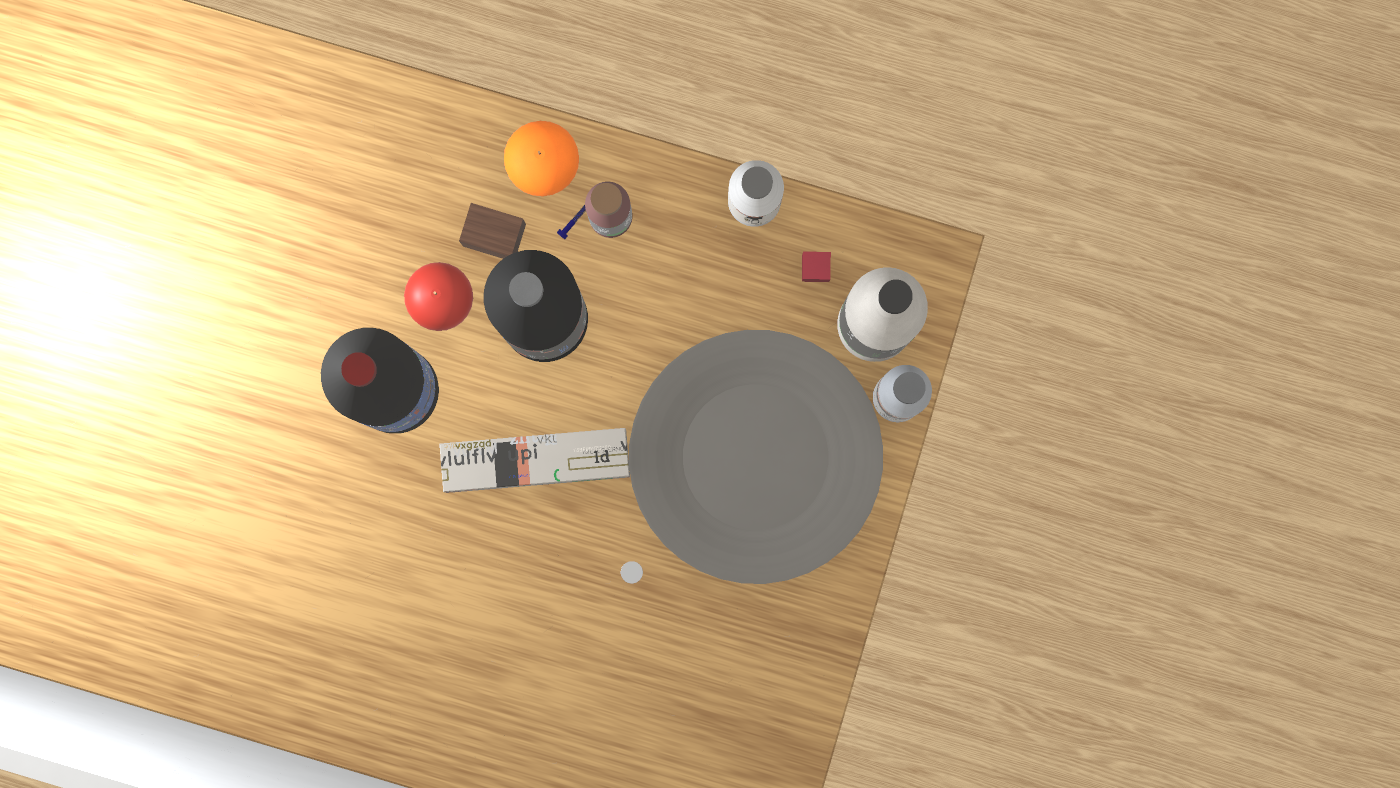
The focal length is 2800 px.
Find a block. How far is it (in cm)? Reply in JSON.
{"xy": [492, 231], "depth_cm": 278.2}
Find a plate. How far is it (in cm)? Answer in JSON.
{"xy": [756, 456], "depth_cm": 281.4}
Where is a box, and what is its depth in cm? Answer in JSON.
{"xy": [534, 460], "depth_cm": 277.9}
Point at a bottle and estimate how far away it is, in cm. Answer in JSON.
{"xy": [902, 393], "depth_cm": 266.2}
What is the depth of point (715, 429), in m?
2.816
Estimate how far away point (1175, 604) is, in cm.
367.6
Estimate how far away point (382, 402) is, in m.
2.565
